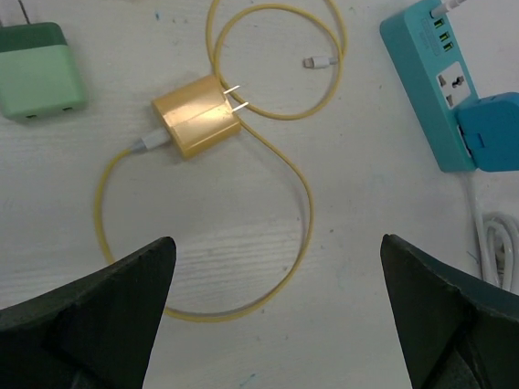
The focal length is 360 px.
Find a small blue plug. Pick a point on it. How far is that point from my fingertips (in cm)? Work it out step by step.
Where the fingertips would meet: at (278, 239), depth ≈ 14.8 cm
Small blue plug: at (503, 136), depth ≈ 29.0 cm
Ahead = object depth - fingertip depth = 29.0 - 14.8 = 14.2 cm
Right of the fingertips ≈ 17.6 cm
Down from the fingertips ≈ -6.1 cm
Total distance = √(ahead² + right² + down²) = √(14.2² + 17.6² + (-6.1)²) = 23.4 cm
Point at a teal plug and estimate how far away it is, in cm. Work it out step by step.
Location: (41, 84)
Edges: (32, 24), (45, 116)
Apparent size = √((45 - 32)² + (116 - 24)²) = 93 px
Physical size ≈ 4.7 cm
Distance from the camera = focal length × physical size / apparent size = 360 × 4.7 / 93 = 18.2 cm
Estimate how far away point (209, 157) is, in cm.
25.2
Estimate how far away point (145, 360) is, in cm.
11.6
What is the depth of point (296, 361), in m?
0.29
